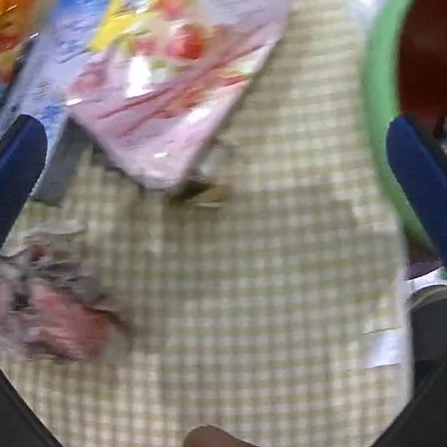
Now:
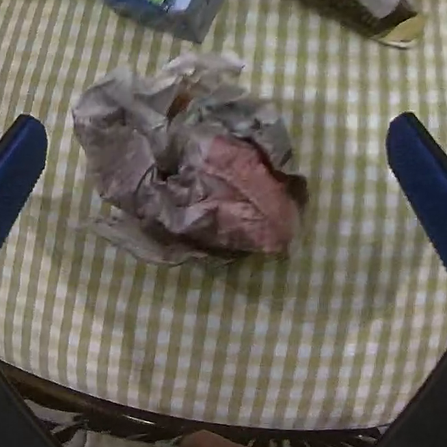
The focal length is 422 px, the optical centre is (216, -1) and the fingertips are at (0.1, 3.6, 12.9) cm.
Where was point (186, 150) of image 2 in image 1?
[32, 292]
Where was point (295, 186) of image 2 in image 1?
[110, 316]
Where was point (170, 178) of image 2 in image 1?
[22, 309]
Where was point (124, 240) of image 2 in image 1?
[4, 343]
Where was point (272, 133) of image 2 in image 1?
[86, 283]
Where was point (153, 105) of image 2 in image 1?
[13, 262]
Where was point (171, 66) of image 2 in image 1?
[26, 235]
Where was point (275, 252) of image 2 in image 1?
[87, 358]
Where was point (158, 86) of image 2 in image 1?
[16, 250]
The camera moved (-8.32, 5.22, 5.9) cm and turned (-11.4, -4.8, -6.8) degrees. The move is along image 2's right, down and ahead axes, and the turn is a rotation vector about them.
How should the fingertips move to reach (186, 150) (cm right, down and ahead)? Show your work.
Same point in image 1: (32, 292)
Lens distortion: too large to triangulate
Estimated depth ≈ 12.8 cm
Right of the camera ≈ -1.0 cm
Down from the camera ≈ 4.8 cm
Offset = (right, down, depth) - fingertips = (-1.0, 4.8, 12.8) - (0.1, 3.6, 12.9) = (-1.1, 1.2, -0.1) cm
Is that point where the fingertips would close? maybe
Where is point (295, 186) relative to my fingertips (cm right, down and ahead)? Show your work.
Same point in image 1: (110, 316)
Lens distortion: too large to triangulate
Estimated depth ≈ 13.0 cm
Right of the camera ≈ 2.6 cm
Down from the camera ≈ 6.3 cm
Offset = (right, down, depth) - fingertips = (2.6, 6.3, 13.0) - (0.1, 3.6, 12.9) = (2.5, 2.7, 0.1) cm
Is that point where the fingertips would close? no
